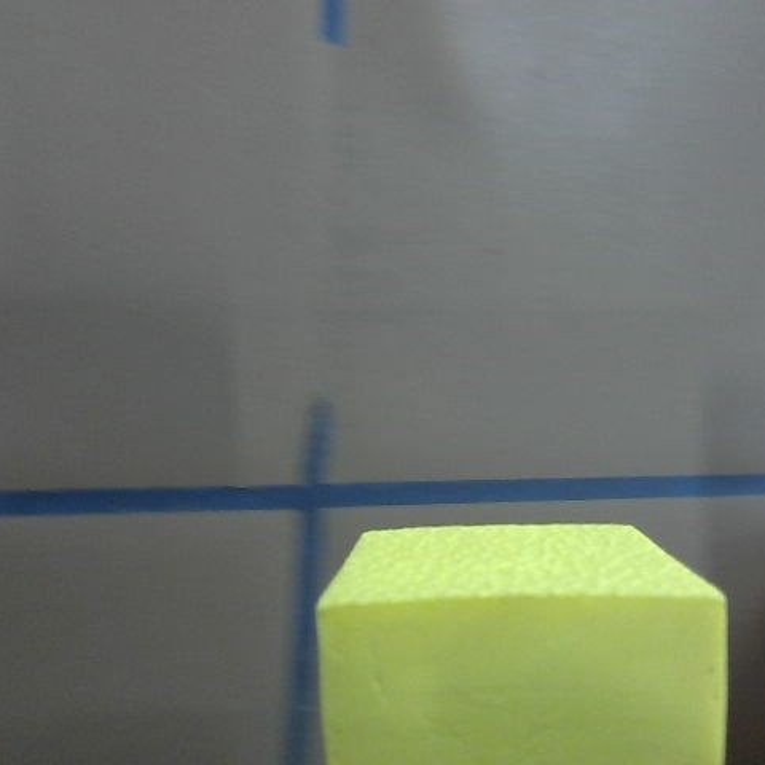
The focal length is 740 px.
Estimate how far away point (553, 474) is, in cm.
32.3
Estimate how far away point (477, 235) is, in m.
0.332
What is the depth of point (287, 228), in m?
0.314
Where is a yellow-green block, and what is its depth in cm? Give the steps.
Position in the image: (480, 644)
Edges: (319, 644), (725, 644)
Size in the image = 725 - 319 = 406 px
Actual size ~ 5.6 cm
Depth = focal length * actual size / size in the image = 740 * 5.6 / 406 = 10.2 cm
